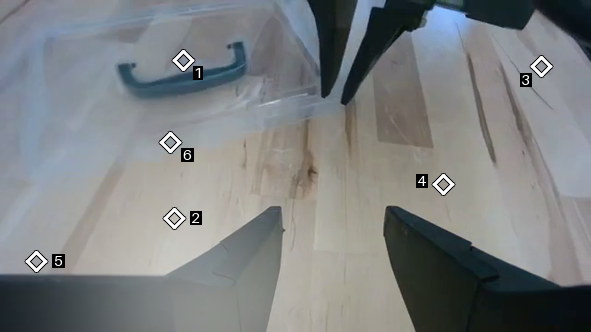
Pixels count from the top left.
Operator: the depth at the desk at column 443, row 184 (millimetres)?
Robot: 215
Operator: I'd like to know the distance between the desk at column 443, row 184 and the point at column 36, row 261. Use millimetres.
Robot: 261
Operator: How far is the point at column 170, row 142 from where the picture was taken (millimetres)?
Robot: 219
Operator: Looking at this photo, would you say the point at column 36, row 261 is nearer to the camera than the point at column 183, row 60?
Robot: Yes
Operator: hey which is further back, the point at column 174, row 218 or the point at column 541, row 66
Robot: point at column 541, row 66
